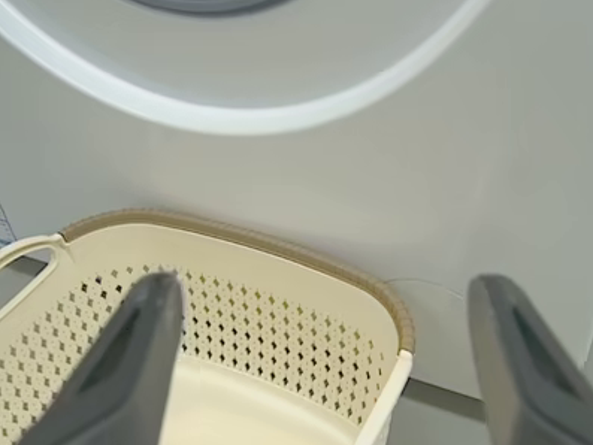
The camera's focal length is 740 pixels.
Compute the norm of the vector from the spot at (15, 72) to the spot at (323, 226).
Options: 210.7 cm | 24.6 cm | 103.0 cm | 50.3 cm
24.6 cm
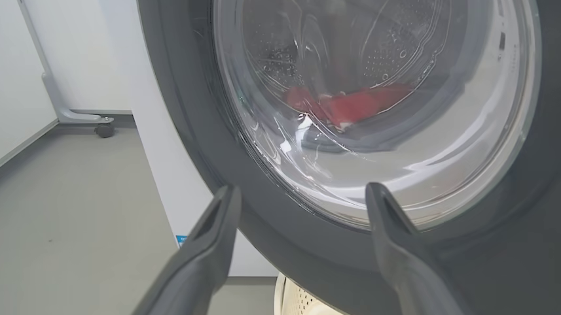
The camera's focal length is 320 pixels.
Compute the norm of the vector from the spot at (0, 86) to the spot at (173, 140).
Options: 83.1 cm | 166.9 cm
83.1 cm
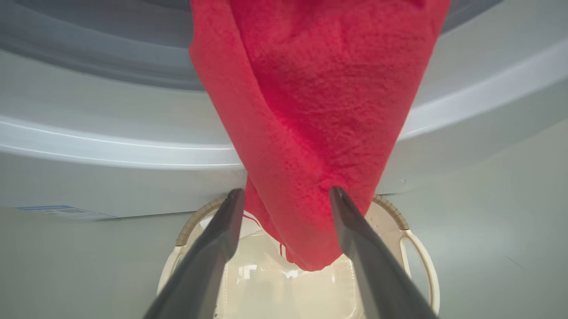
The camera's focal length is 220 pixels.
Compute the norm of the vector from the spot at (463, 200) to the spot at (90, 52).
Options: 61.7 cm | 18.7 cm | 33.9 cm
61.7 cm
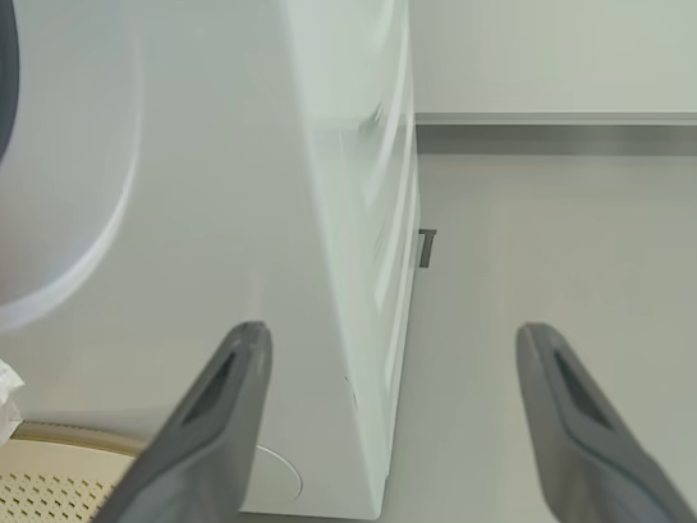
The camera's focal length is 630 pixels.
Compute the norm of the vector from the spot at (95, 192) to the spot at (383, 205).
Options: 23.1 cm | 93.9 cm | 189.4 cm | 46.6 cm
23.1 cm
